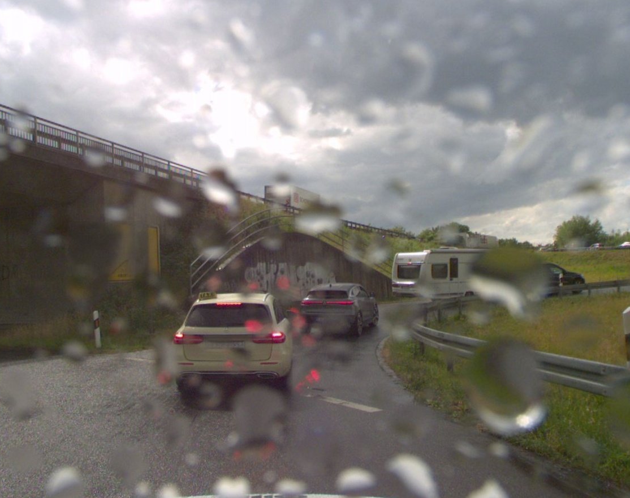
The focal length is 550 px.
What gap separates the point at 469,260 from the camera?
89.3ft

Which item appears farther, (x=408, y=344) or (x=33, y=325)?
(x=33, y=325)

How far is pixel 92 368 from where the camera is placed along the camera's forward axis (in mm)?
10340

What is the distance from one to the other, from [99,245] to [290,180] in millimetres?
31432

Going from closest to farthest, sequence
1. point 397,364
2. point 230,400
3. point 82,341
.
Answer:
point 230,400 → point 397,364 → point 82,341

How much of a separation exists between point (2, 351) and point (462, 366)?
11.8 meters

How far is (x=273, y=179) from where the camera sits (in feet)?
159

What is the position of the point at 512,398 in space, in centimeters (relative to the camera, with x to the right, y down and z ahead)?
(228, 176, 667)

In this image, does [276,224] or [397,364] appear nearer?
[397,364]

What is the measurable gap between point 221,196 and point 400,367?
2191 cm

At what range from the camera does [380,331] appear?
16.8m

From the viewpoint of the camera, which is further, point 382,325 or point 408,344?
point 382,325

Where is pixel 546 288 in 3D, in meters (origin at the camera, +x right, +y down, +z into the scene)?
(10.08, 1.80, 25.70)

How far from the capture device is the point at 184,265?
22306mm

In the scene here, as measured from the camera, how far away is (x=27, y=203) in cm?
2259

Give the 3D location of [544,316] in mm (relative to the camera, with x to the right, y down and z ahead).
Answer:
(7546, 2290, 19254)

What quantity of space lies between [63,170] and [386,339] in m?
14.5

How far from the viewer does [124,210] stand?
23800mm

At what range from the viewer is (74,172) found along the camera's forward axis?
21164 millimetres

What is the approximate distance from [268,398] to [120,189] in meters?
18.6

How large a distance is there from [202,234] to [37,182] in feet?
26.0

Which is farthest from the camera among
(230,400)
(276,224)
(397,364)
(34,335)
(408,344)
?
(276,224)

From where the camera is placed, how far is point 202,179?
30314 mm
